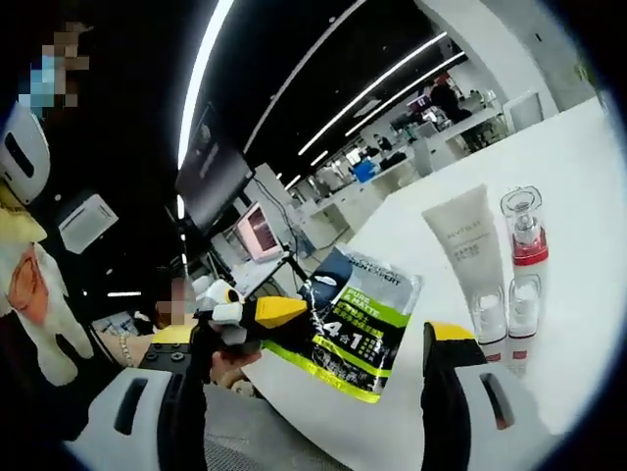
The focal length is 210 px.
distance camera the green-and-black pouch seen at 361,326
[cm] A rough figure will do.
17 cm
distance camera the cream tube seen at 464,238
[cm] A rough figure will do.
14 cm
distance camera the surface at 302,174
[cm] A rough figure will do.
547 cm
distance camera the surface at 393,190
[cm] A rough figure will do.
271 cm
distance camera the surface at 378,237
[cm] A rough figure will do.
72 cm
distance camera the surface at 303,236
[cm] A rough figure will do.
434 cm
